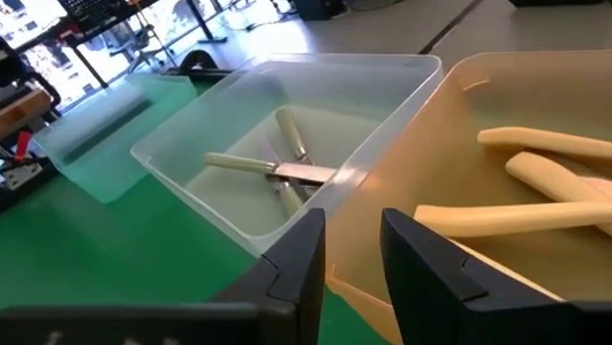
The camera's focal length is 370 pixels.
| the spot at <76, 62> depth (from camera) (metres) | 4.29 |
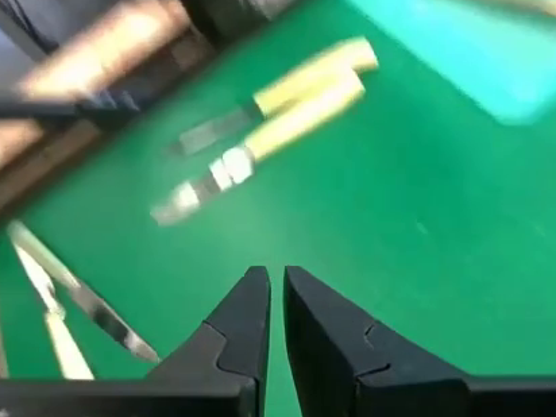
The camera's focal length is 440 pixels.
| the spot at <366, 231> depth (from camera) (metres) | 0.33 |
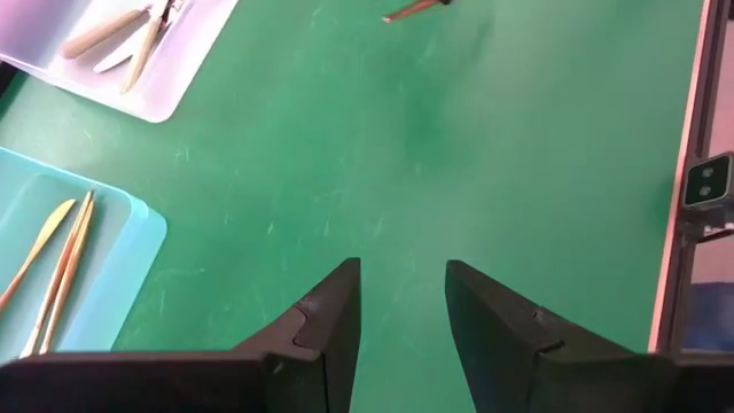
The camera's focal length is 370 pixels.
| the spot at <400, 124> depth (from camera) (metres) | 0.38 |
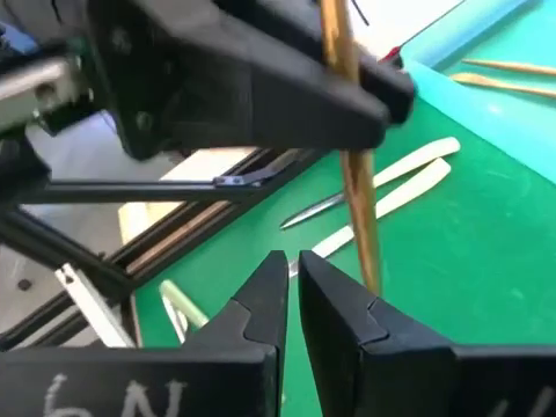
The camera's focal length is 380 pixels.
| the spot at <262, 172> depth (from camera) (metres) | 0.49 |
